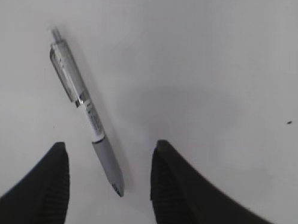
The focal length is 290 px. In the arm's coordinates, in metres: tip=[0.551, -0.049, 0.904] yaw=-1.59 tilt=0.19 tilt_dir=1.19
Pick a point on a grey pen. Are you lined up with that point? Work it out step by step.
Grey pen: pixel (80, 93)
Going straight down, the gripper lands at: (131, 71)
Error right in the image ≈ -0.039 m
Error up in the image ≈ -0.020 m
Image right, in the arm's axes = (cos(yaw), sin(yaw)) = (cos(-1.59), sin(-1.59)) = (-0.019, -1.000)
Image up, in the arm's axes = (-sin(yaw), cos(yaw)) = (1.000, -0.019)
Move = error right × image right + error up × image up = -0.039 × (-0.019, -1.000) + (-0.020) × (1.000, -0.019) = (-0.019, 0.039) m
Target = tip + move = (0.551, -0.049) + (-0.019, 0.039) = (0.532, -0.010) m
Distance to move = √((-0.019)² + 0.039²) = 0.043 m
Lined up (within 0.02 m)? 0.043 ≥ 0.02, so no
